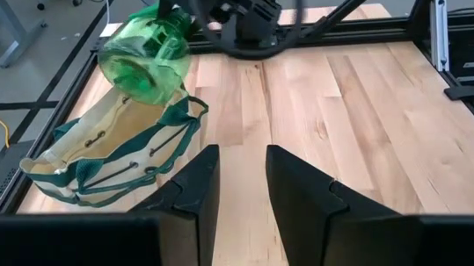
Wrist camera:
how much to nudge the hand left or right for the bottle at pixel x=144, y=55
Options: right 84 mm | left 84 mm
left 84 mm
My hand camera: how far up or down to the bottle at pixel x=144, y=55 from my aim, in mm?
up 10 mm
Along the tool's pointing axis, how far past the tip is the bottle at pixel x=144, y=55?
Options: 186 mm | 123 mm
186 mm
